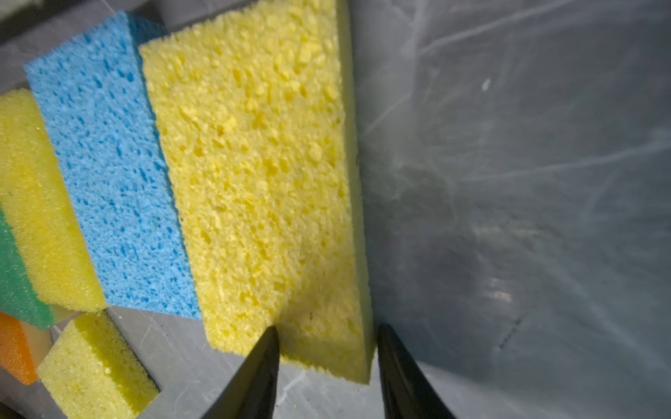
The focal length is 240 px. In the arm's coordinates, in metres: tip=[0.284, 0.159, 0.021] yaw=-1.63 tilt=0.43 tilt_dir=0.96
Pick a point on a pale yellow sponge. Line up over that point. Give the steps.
Pale yellow sponge: pixel (250, 76)
Where the gripper would land: (324, 337)
Gap right in the image ~ -0.024 m
Gap up in the image ~ 0.091 m
Image right, in the arm's axes = (cos(yaw), sin(yaw)) = (cos(-1.63), sin(-1.63)) = (-0.059, -0.998)
Image up, in the arm's axes = (-sin(yaw), cos(yaw)) = (0.998, -0.059)
Move = gap right * image right + gap up * image up = -0.024 * (-0.059, -0.998) + 0.091 * (0.998, -0.059) = (0.092, 0.019) m
Goal = tip + move = (0.284, 0.159) + (0.092, 0.019) = (0.376, 0.178) m
Length of the move = sqrt(0.092**2 + 0.019**2) = 0.094 m
Already lined up (within 0.02 m)? 0.094 >= 0.02, so no
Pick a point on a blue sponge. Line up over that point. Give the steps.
Blue sponge: pixel (87, 79)
Where the gripper would land: (324, 337)
Gap right in the image ~ -0.104 m
Gap up in the image ~ 0.095 m
Image right, in the arm's axes = (cos(yaw), sin(yaw)) = (cos(-1.63), sin(-1.63)) = (-0.059, -0.998)
Image up, in the arm's axes = (-sin(yaw), cos(yaw)) = (0.998, -0.059)
Move = gap right * image right + gap up * image up = -0.104 * (-0.059, -0.998) + 0.095 * (0.998, -0.059) = (0.101, 0.098) m
Goal = tip + move = (0.284, 0.159) + (0.101, 0.098) = (0.385, 0.257) m
Length of the move = sqrt(0.101**2 + 0.098**2) = 0.141 m
Already lined up (within 0.02 m)? 0.141 >= 0.02, so no
